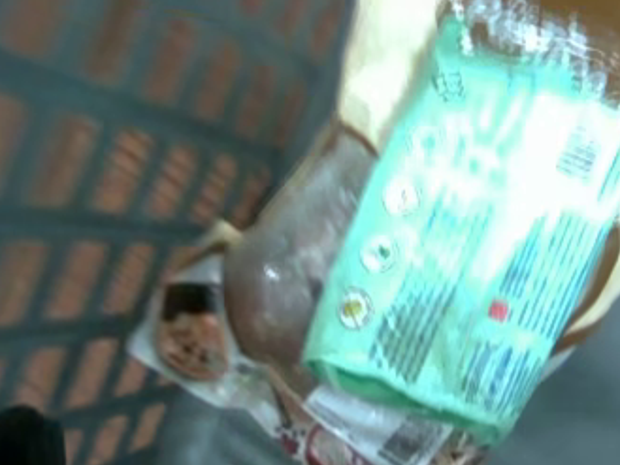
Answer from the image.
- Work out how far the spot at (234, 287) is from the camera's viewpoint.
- Roughly 0.229 m
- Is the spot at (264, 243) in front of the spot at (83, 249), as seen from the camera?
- Nope
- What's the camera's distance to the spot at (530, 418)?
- Roughly 0.227 m
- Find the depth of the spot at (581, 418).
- Roughly 0.220 m
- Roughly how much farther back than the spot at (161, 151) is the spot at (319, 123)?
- Roughly 0.047 m
